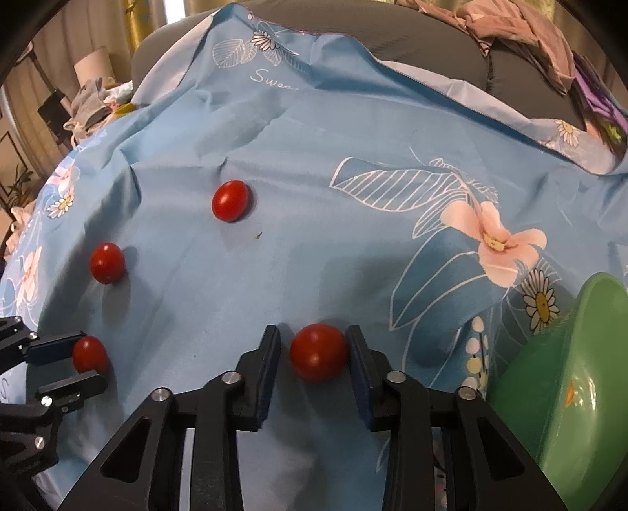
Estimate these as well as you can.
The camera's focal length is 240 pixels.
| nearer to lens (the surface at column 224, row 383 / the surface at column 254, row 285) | the surface at column 224, row 383 |
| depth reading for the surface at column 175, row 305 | 0.136m |
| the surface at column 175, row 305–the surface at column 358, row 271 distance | 0.118m |
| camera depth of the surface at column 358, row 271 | 0.144m |
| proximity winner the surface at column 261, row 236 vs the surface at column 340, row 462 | the surface at column 340, row 462 |
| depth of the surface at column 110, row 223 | 0.155m |
